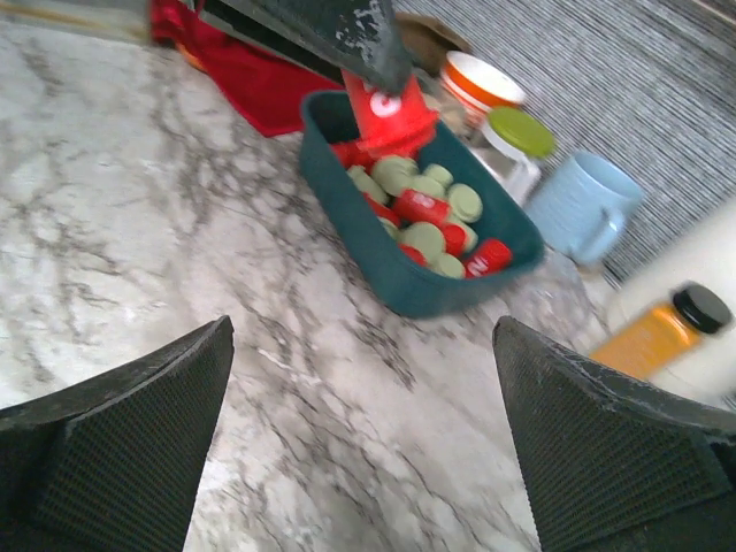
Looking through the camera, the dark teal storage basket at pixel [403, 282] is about 32.9 cm away.
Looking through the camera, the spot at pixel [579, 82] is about 56.3 cm away.
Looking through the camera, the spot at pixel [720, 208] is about 38.1 cm away.
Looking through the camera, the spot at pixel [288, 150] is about 46.0 cm away.
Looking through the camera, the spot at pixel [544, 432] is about 10.6 cm away.
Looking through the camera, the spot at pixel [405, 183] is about 40.8 cm away.
